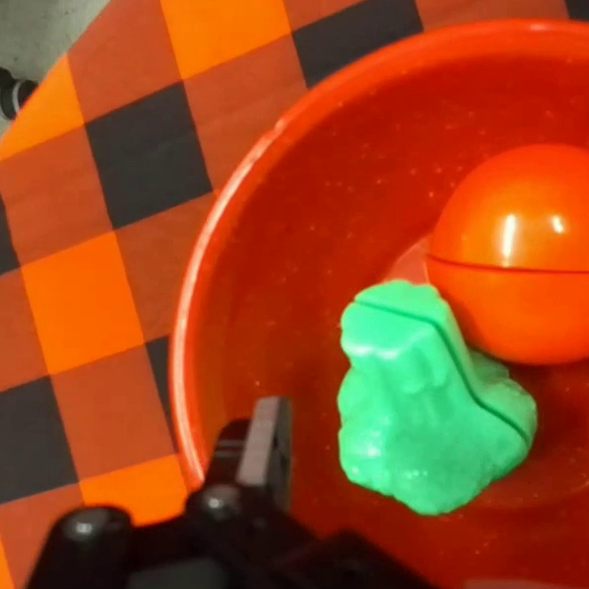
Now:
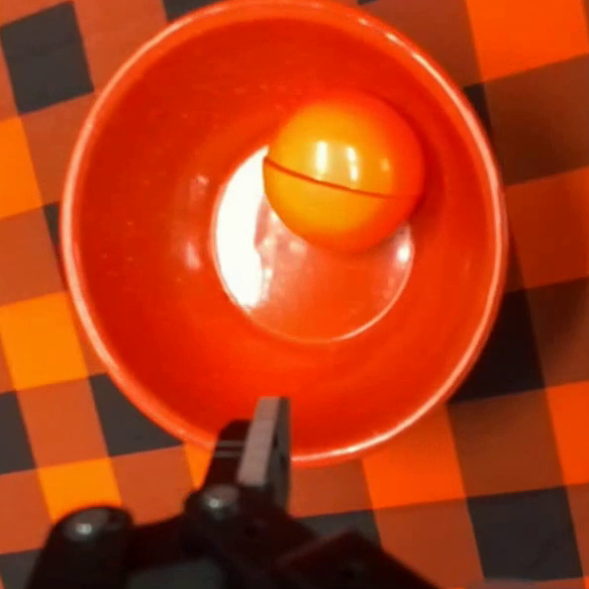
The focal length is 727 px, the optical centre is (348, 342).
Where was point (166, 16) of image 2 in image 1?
[307, 85]
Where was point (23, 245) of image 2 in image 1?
[119, 395]
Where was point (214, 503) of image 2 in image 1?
on the gripper
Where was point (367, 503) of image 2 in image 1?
out of view
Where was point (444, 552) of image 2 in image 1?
out of view
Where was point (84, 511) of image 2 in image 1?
on the gripper
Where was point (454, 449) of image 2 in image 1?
out of view
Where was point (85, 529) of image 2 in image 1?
on the gripper
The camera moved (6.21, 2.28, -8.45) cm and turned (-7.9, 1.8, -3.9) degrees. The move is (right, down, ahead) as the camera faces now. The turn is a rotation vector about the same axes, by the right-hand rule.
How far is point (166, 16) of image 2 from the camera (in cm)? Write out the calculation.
Same point in image 1: (307, 85)
Lens distortion: small
With the camera's turn undone = (307, 85) rotated by (7.9, -1.8, 3.9) degrees = (303, -38)
Disparity in x = 303 − 166 = 137 px
Pixels from centre = 303 − 348 = -45 px
Depth = (focal length × move right − pixels from centre × move ahead) / disparity = (727 × 6.21 − (-45) × (-8.45)) / 137 = (4514.67 − 380.25) / 137 = 4134.42 / 137 = 30.2 cm
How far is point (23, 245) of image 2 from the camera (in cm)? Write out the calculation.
Same point in image 1: (119, 395)
Lens distortion: small
With the camera's turn undone = (119, 395) rotated by (7.9, -1.8, 3.9) degrees = (94, 278)
Disparity in x = 94 − 23 = 71 px
Pixels from centre = 94 − 348 = -254 px
Depth = (focal length × move right − pixels from centre × move ahead) / disparity = (727 × 6.21 − (-254) × (-8.45)) / 71 = (4514.67 − 2146.3) / 71 = 2368.37 / 71 = 33.4 cm
